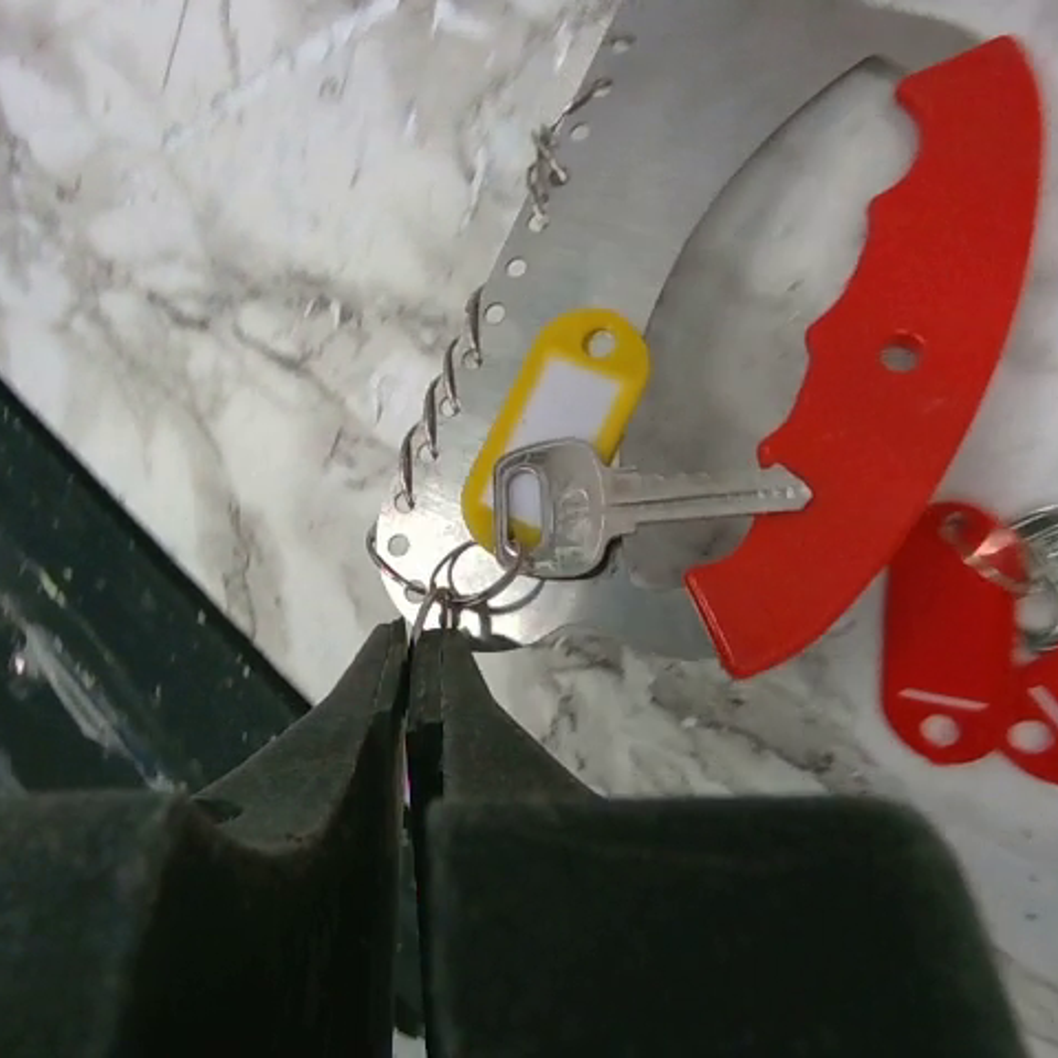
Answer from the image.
(1) What distance separates the red-headed key @ (959,571) from the camera?
Solution: about 157 millimetres
(2) Looking at this picture, how long is the red-headed key @ (959,571)?
Solution: about 49 millimetres
(3) How far away does the red grip @ (876,430) sit from the point where this was shot?
Solution: about 146 millimetres
